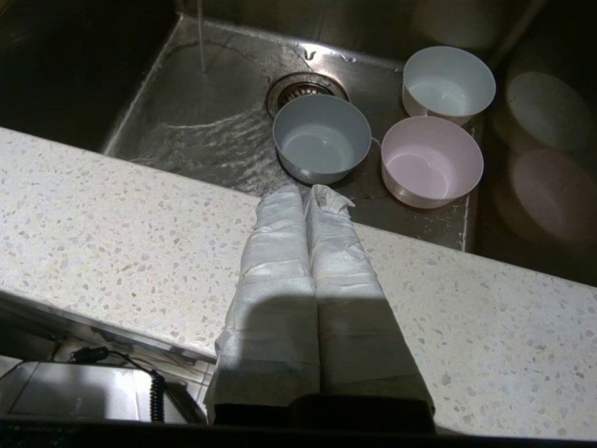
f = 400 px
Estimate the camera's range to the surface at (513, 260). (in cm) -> 42
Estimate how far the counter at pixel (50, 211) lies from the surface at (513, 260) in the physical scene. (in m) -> 0.41
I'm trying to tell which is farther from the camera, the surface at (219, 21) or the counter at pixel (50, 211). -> surface at (219, 21)
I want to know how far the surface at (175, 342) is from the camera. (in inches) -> 8
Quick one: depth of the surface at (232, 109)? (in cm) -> 56
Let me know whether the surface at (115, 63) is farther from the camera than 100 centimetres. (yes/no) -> no
